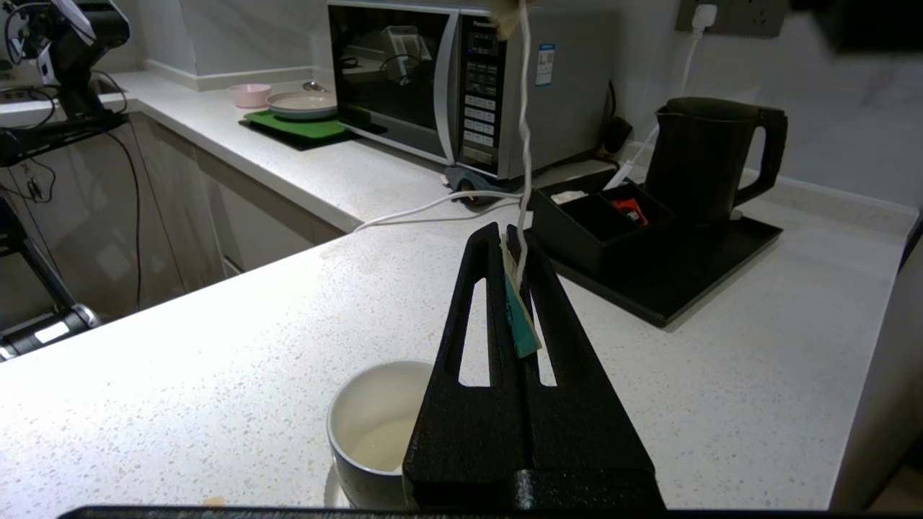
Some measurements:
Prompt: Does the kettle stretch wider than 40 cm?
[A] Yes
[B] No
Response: [B] No

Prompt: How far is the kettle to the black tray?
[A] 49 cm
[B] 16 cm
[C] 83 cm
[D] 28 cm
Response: [B] 16 cm

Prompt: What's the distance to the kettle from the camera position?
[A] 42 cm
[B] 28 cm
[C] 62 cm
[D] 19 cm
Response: [C] 62 cm

